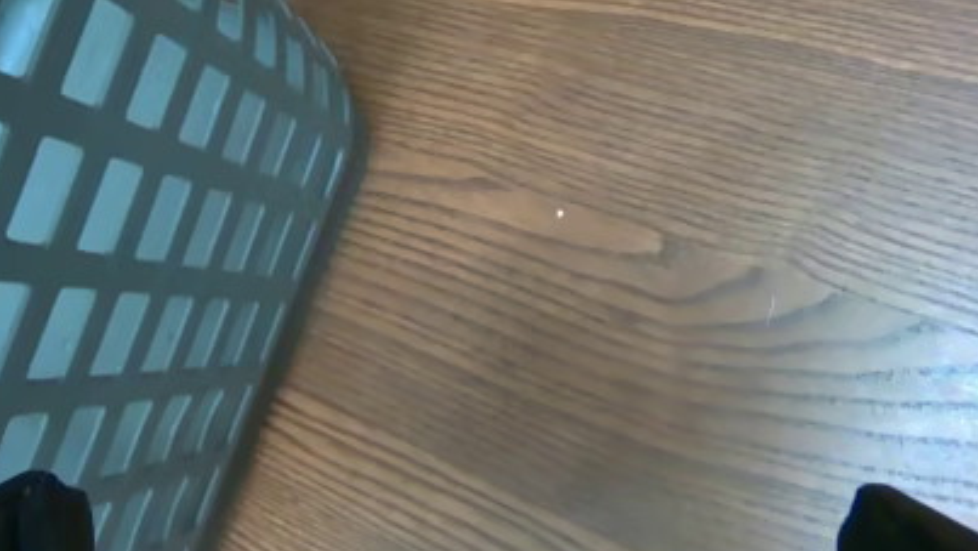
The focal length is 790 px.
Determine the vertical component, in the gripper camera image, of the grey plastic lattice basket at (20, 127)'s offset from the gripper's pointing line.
up: 18 mm

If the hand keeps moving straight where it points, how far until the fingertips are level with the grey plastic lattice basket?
about 99 mm

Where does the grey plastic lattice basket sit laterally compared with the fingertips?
left: 97 mm

